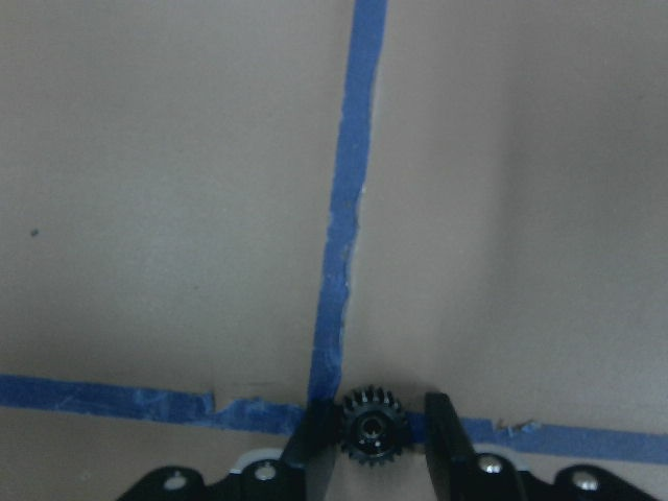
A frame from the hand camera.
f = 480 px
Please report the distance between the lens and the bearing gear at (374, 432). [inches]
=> 5.8 in.
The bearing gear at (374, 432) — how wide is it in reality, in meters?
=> 0.018 m.
